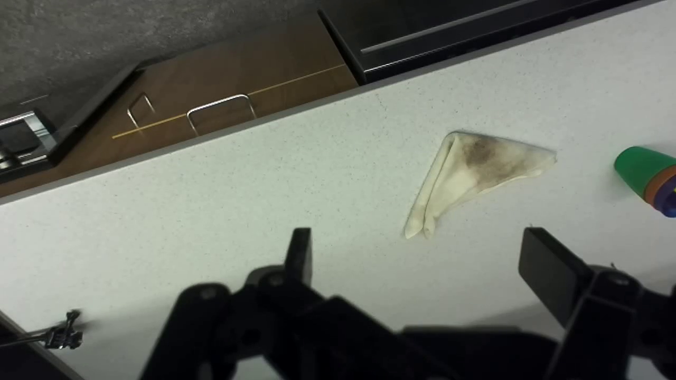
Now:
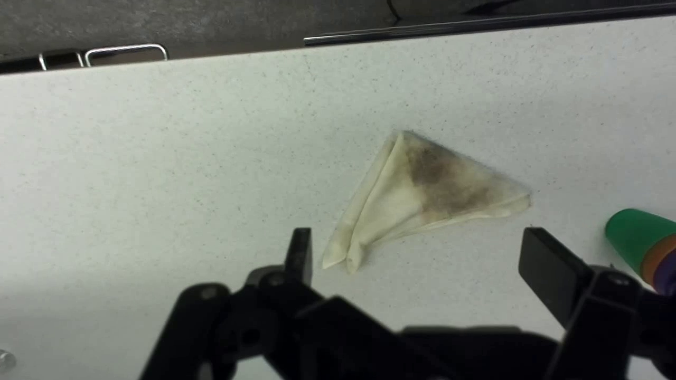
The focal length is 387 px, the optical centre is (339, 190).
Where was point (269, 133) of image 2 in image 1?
[355, 154]
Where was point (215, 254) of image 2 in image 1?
[324, 245]
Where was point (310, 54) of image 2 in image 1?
[380, 92]
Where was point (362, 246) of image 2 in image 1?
[435, 218]
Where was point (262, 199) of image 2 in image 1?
[355, 200]
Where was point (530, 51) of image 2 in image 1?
[547, 53]
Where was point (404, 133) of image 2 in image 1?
[459, 134]
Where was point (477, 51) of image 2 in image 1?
[507, 62]
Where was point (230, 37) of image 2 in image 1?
[238, 26]
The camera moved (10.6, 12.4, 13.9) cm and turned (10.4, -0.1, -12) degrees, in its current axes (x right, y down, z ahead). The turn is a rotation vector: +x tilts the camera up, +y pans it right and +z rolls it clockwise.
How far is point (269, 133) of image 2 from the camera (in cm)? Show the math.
Same point in image 1: (355, 154)
Lens distortion: small
With the camera's turn undone = (355, 154) rotated by (-10.4, 0.1, 12) degrees = (355, 228)
Shift in y = 228 − 133 = 95 px
Pixels from centre = 228 − 190 = 38 px
Depth = (focal length × move down − pixels from centre × move ahead) ÷ shift = (387 × 12.4 − 38 × 13.9) ÷ 95 = (4798.8 − 528.2) ÷ 95 = 4270.6 ÷ 95 = 45.0 cm
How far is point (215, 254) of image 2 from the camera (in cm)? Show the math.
Same point in image 1: (324, 245)
Lens distortion: small
With the camera's turn undone = (324, 245) rotated by (-10.4, 0.1, 12) degrees = (305, 314)
Shift in x = 305 − 215 = 90 px
Pixels from centre = 305 − 339 = -34 px
Depth = (focal length × move right − pixels from centre × move ahead) ÷ shift = (387 × 10.6 − (-34) × 13.9) ÷ 90 = (4102.2 − (-472.6)) ÷ 90 = 4574.8 ÷ 90 = 50.8 cm
